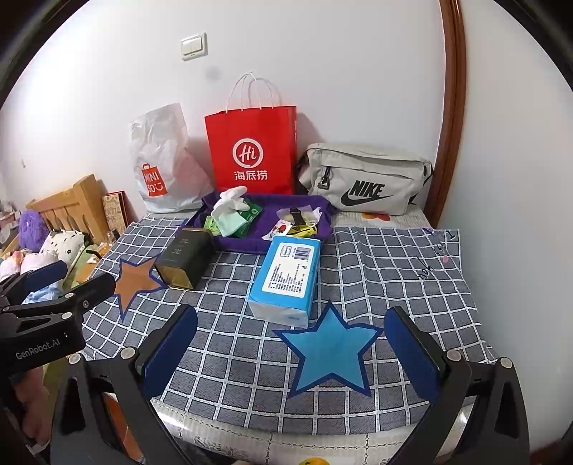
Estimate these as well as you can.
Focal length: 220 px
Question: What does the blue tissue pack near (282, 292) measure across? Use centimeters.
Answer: 9.0cm

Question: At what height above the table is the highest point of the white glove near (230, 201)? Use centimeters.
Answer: 8.0cm

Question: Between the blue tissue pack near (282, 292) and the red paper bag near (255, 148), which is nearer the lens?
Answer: the blue tissue pack

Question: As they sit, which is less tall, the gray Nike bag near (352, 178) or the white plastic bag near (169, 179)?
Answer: the gray Nike bag

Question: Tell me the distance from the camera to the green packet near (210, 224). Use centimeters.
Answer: 50.1cm

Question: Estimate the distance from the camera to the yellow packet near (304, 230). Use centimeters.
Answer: 47.0cm

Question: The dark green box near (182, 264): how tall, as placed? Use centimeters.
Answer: 6.2cm

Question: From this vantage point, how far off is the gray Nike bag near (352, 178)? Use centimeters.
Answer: 53.6cm

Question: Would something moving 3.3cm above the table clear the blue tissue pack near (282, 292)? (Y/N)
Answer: N

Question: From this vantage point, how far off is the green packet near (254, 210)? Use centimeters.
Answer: 56.6cm

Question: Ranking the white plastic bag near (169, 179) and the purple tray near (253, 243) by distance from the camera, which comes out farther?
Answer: the white plastic bag

